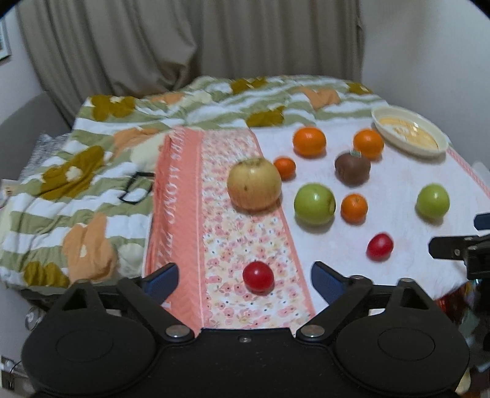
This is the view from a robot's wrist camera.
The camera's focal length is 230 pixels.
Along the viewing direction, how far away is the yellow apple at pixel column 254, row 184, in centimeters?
27.7

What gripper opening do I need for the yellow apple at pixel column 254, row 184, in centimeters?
7.1

